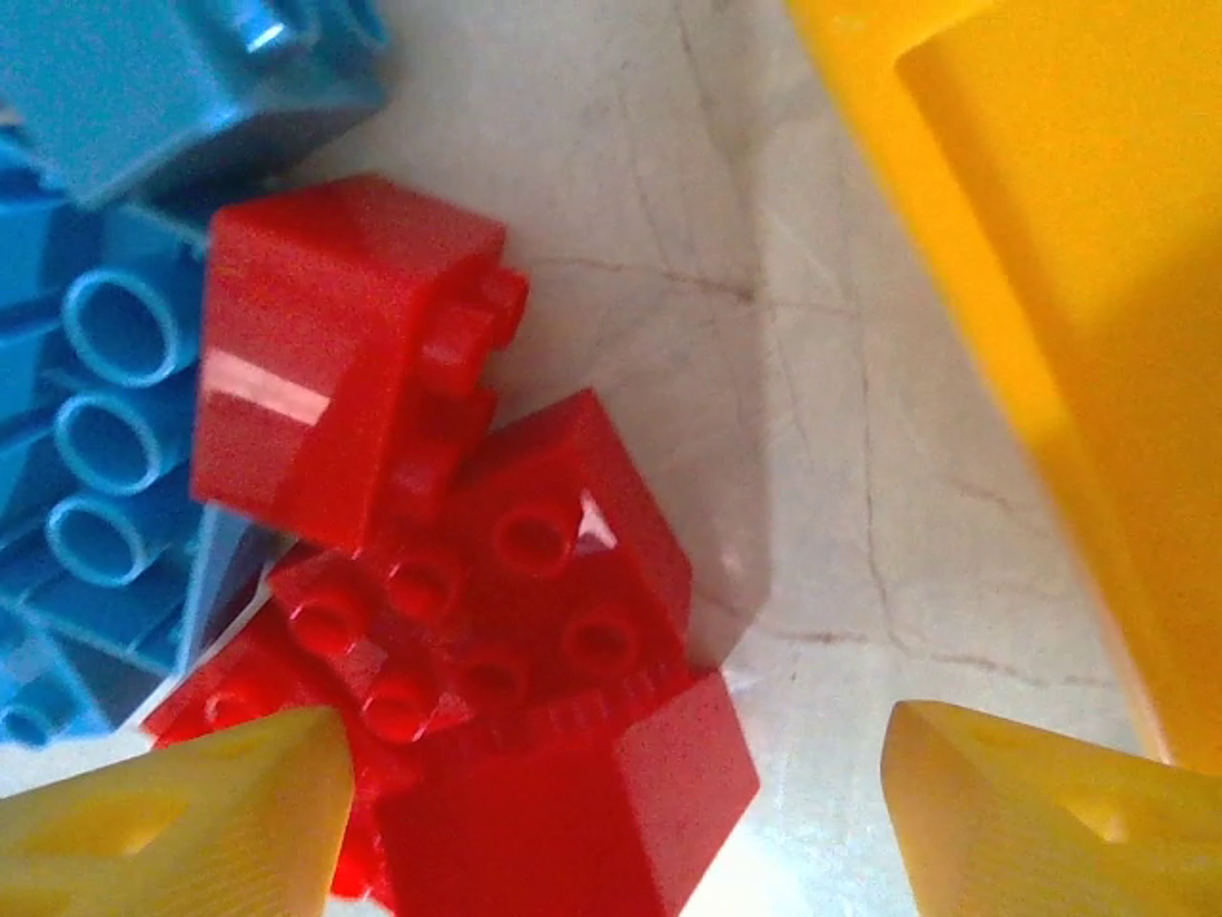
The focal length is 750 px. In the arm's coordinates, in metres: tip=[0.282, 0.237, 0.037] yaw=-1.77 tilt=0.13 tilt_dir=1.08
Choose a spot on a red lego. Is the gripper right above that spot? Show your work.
Red lego: at (363, 297)
Spot straight below the gripper: (614, 744)
Gap right in the picture ≈ -0.022 m
Gap up in the picture ≈ 0.057 m
Picture right, in the arm's axes = (cos(yaw), sin(yaw)) = (cos(-1.77), sin(-1.77)) = (-0.198, -0.980)
Picture up, in the arm's axes = (-sin(yaw), cos(yaw)) = (0.980, -0.198)
Move = gap right · picture right + gap up · picture up = -0.022 · (-0.198, -0.980) + 0.057 · (0.980, -0.198) = (0.060, 0.010) m
Target = tip + move = (0.282, 0.237) + (0.060, 0.010) = (0.342, 0.247) m
Distance to move = √(0.060² + 0.010²) = 0.061 m
Lined up (within 0.02 m)? 0.061 ≥ 0.02, so no
